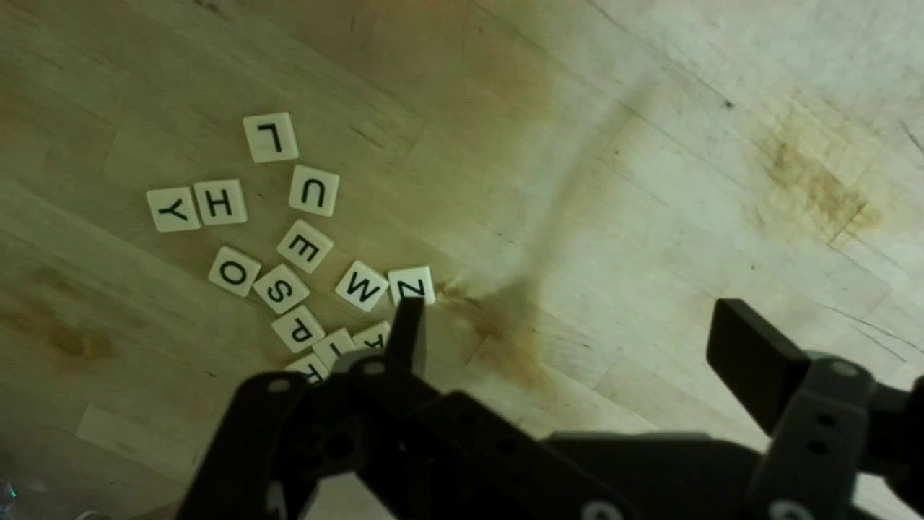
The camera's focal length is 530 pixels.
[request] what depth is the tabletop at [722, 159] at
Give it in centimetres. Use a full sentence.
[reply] The estimated depth of the tabletop at [722, 159] from the camera is 22.2 centimetres.
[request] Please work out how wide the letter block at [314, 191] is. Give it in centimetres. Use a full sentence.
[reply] A grasp on the letter block at [314, 191] requires a jaw opening of about 1.9 centimetres.
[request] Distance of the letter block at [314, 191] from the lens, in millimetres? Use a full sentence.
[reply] The z-distance from the camera to the letter block at [314, 191] is 224 millimetres.
